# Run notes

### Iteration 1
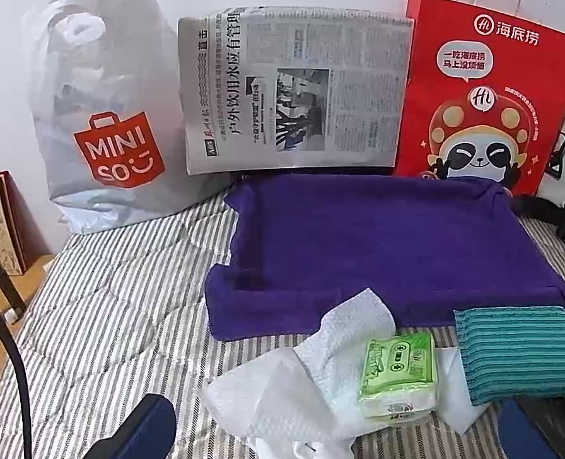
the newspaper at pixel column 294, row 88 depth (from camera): 445 mm
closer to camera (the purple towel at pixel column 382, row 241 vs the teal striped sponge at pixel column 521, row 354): the teal striped sponge
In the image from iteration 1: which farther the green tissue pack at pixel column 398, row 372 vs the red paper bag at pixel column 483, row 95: the red paper bag

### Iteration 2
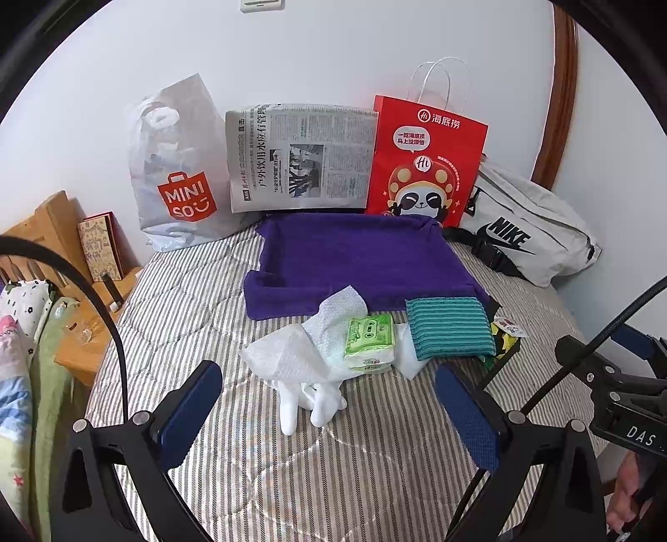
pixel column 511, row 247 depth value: 446 mm
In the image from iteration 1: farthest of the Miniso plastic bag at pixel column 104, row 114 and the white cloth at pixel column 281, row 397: the Miniso plastic bag

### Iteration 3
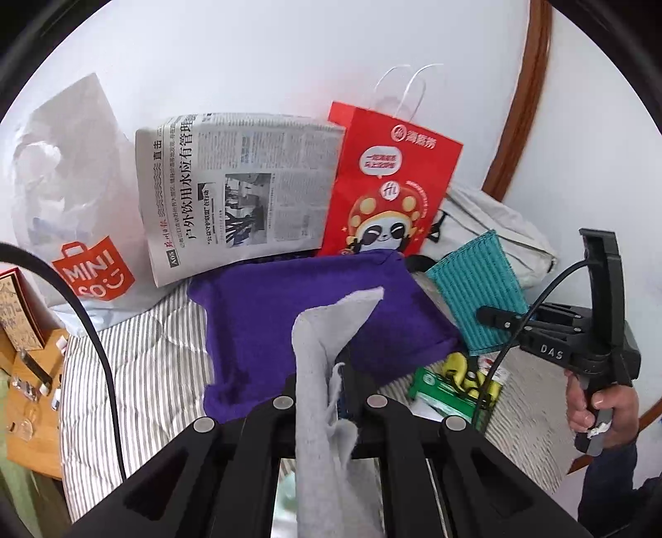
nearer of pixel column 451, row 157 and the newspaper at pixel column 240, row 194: the newspaper at pixel column 240, row 194

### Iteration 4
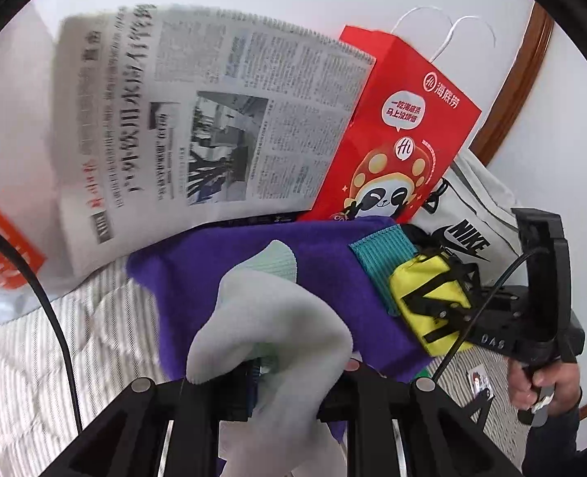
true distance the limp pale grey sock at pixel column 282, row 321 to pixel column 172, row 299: 158 mm

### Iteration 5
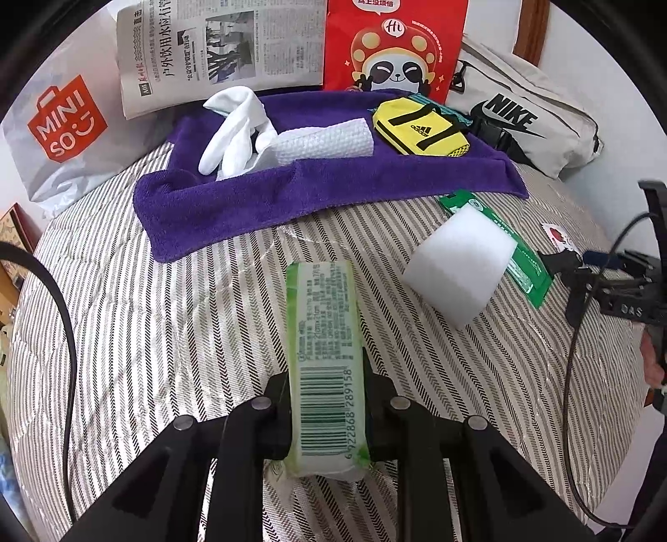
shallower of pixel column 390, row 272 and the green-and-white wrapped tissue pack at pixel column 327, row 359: the green-and-white wrapped tissue pack at pixel column 327, row 359
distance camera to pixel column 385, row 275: 159 mm
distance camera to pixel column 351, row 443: 70 mm
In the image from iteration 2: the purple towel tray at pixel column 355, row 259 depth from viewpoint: 442 mm
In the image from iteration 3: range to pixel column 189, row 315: 321 mm
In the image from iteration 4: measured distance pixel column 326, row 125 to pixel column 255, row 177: 88 mm
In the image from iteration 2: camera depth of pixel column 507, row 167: 539 mm
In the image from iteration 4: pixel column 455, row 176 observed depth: 371 mm
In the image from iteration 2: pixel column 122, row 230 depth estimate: 560 mm
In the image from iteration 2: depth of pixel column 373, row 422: 250 mm
